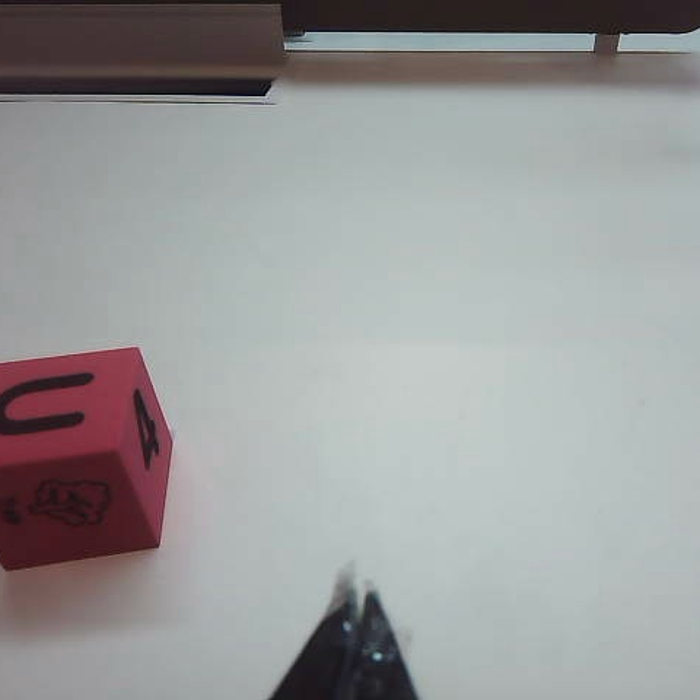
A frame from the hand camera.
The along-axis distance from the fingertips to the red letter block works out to nine centimetres.
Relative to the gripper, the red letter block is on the left.
